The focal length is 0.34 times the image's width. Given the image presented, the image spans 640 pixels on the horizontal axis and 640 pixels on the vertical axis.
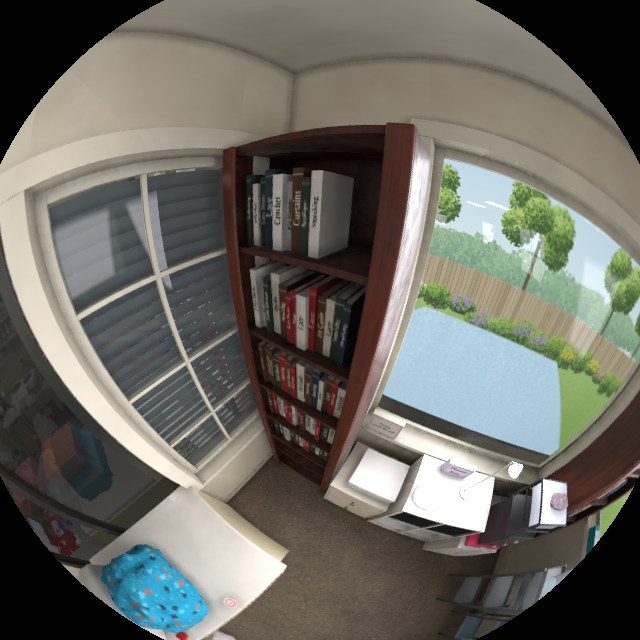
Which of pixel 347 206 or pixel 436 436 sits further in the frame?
pixel 436 436

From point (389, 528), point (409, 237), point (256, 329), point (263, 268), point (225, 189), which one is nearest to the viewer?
point (409, 237)

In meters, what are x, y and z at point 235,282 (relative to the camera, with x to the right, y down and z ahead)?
(-0.267, -0.119, 0.636)

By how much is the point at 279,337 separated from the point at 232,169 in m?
0.545

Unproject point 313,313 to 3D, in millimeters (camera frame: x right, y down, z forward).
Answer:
(-18, -18, 592)

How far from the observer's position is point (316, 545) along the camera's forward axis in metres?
0.947

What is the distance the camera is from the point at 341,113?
50.8cm

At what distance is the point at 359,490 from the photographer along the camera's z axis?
0.953 m

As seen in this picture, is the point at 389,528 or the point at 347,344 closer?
the point at 347,344

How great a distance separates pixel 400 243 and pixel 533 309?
5.311ft

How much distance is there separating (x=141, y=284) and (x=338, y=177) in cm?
59.4

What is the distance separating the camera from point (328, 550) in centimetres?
91.1

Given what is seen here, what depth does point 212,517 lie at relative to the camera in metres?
0.579

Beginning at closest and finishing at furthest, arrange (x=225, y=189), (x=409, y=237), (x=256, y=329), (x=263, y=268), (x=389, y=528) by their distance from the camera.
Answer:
(x=409, y=237), (x=225, y=189), (x=263, y=268), (x=256, y=329), (x=389, y=528)

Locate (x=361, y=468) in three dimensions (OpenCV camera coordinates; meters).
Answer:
(0.241, 0.861, 1.022)

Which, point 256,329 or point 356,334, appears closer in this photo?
point 356,334

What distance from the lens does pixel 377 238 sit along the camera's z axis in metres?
0.347

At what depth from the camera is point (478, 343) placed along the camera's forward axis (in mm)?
1418

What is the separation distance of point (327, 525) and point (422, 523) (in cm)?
76.8

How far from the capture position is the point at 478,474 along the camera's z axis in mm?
784

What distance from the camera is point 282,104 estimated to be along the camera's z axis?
533 mm

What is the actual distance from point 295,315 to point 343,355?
0.181 m

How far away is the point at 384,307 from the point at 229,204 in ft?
1.605
